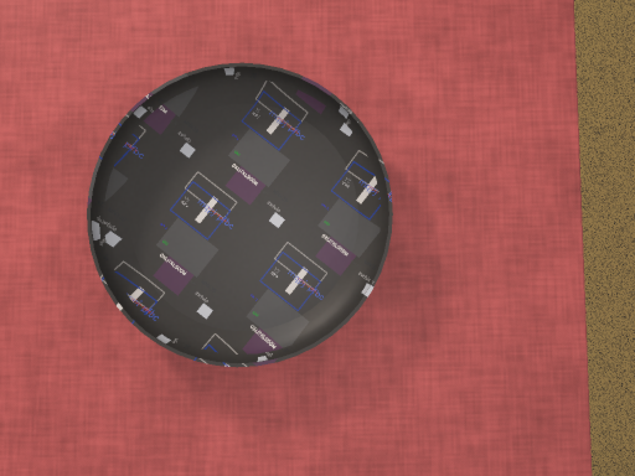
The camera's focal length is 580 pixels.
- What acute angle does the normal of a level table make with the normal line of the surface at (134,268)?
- 26 deg
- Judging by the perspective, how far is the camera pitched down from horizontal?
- 86 deg
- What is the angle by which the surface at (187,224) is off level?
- 0 deg
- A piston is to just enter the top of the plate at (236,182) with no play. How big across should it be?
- 0.271 meters
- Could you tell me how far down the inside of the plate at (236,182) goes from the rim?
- 0.031 meters
